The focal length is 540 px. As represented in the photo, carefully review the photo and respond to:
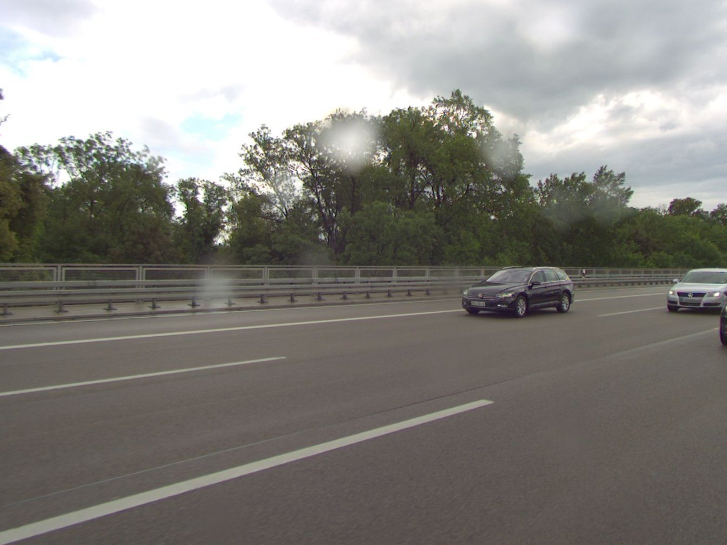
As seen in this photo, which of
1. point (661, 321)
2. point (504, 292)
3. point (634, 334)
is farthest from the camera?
point (504, 292)

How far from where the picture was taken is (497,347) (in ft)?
32.3

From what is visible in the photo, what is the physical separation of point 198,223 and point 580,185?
51.8 m

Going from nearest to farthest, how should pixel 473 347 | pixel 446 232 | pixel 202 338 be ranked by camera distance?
pixel 473 347 → pixel 202 338 → pixel 446 232

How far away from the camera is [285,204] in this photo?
50946 millimetres

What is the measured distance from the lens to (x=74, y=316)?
46.3 ft

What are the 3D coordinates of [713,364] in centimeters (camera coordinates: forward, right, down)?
(846, 532, 134)

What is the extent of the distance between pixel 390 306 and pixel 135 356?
38.6 feet

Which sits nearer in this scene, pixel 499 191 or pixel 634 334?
pixel 634 334

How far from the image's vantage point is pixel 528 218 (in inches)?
1785

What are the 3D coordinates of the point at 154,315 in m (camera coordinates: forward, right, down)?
(14.49, -5.69, 1.15)

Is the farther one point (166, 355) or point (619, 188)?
point (619, 188)

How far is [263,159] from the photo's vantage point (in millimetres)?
47379

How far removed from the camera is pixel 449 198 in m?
43.8

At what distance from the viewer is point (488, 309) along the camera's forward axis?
1800 centimetres

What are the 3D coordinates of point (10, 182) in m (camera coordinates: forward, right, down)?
(30.66, -20.71, -5.08)

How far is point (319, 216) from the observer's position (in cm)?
5627

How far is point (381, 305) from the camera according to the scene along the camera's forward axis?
19.1 metres

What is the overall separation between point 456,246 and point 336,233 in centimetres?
1609

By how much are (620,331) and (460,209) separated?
3177 cm

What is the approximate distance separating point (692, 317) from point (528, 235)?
3238cm

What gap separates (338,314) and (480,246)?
28153 millimetres
